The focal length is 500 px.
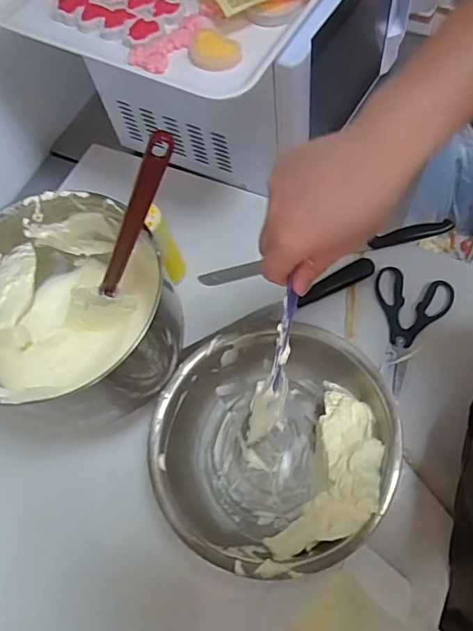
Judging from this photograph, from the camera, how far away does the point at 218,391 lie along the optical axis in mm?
619

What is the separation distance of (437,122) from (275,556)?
1.370 ft

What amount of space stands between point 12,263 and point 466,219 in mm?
1202

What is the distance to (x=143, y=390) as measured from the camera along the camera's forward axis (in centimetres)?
56.9

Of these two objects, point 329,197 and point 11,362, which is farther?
point 11,362

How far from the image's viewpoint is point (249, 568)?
0.480m

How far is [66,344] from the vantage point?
0.641m

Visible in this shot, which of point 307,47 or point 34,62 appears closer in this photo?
point 307,47

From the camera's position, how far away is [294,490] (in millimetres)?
572

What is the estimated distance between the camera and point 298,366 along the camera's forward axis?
621 mm

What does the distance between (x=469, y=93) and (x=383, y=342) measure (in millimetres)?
369

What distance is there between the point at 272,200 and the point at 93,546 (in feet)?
1.683

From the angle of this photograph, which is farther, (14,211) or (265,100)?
(265,100)

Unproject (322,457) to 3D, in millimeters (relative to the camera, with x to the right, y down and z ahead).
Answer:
(105, 169, 581)

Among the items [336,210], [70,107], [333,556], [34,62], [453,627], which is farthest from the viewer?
[70,107]

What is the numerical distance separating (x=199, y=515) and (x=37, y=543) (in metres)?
0.240

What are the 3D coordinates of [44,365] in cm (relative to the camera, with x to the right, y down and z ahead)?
(-22.8, 6.0, 62.0)

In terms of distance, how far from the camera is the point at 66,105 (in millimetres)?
785

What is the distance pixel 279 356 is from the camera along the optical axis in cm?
45.9

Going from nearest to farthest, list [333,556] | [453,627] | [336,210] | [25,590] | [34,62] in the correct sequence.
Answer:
[336,210] < [333,556] < [453,627] < [25,590] < [34,62]

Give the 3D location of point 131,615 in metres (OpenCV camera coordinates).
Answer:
(-0.122, 0.356, 0.598)

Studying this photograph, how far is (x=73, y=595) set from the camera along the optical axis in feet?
1.992

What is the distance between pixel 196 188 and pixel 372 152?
1.615 ft
